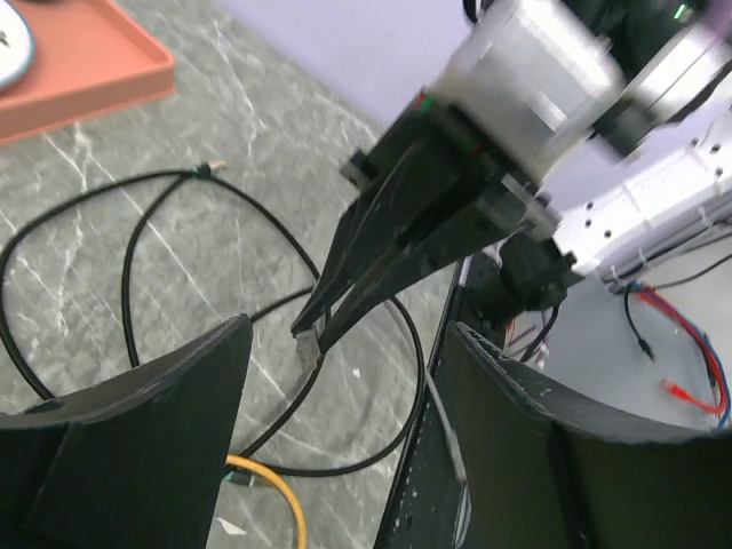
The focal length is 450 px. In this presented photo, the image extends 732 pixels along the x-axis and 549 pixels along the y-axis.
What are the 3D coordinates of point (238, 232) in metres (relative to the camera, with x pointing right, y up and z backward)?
(-0.134, 0.048, -0.477)

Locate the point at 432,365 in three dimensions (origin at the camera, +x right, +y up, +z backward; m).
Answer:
(0.078, -0.100, -0.509)

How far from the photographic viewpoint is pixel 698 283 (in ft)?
2.753

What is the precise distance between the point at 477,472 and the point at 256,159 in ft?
1.670

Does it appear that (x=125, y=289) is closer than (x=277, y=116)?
Yes

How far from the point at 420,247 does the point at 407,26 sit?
1.946 ft

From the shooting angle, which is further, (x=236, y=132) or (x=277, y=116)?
(x=277, y=116)

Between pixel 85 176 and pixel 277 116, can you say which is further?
pixel 277 116

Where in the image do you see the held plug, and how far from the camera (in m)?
(309,343), 0.227 m

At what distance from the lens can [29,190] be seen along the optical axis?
0.391 m

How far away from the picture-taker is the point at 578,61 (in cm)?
11.5

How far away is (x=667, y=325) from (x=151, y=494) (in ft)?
3.205

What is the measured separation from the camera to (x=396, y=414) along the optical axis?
451mm

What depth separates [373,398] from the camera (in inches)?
17.63

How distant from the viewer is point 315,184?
575 millimetres

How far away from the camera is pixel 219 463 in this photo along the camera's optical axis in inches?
4.64

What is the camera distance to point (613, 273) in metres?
0.800

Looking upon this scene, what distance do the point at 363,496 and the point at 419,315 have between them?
8.73 inches
